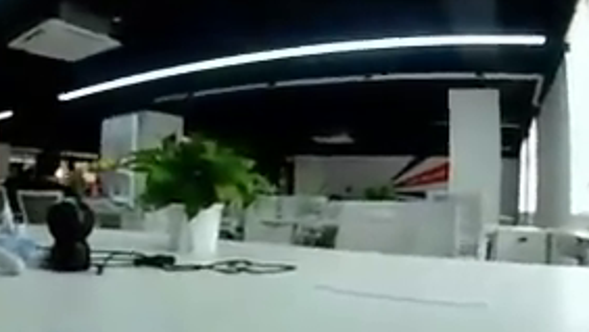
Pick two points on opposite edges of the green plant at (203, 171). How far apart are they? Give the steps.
Real size ≈ 29.5 cm
Edge pixels: (144, 185), (252, 161)
Apparent size = sqrt((252 - 144)^2 + (185 - 161)^2) = 111 px
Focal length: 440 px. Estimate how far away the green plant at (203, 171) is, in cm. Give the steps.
Depth = focal length * real size / apparent size = 440 * 29.5 / 111 = 116.9 cm
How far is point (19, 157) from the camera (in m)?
5.64
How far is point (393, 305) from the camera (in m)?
0.61
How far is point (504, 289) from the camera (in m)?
0.72
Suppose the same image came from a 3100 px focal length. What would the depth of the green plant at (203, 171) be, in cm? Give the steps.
Depth = focal length * real size / apparent size = 3100 * 29.5 / 111 = 823.9 cm
